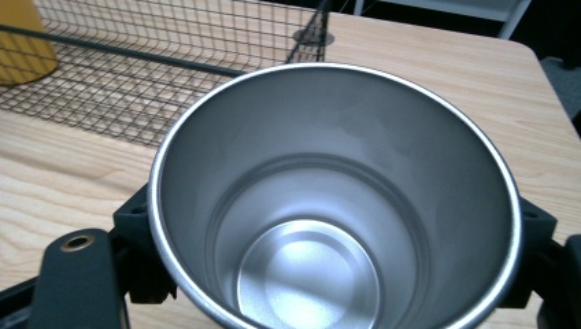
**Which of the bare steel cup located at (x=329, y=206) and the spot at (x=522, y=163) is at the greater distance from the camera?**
spot at (x=522, y=163)

